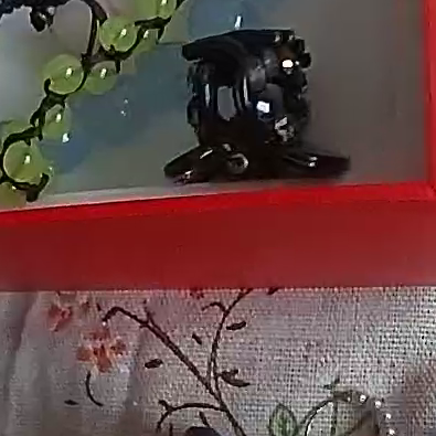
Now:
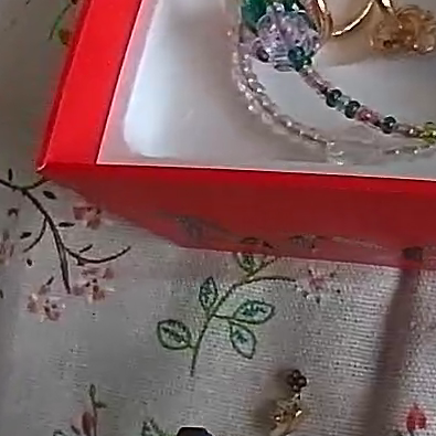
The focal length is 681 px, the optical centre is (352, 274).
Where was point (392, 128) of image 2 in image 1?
out of view
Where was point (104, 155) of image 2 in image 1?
out of view
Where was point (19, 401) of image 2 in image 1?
out of view
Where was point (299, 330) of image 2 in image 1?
out of view
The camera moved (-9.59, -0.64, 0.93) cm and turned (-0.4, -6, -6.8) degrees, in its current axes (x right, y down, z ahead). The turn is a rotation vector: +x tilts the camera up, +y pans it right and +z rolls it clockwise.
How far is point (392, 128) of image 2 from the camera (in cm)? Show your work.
In image 1: out of view, so can't triangulate
Depth ≈ 10.4 cm
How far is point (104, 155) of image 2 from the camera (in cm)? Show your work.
In image 1: out of view, so can't triangulate
Depth ≈ 12.0 cm
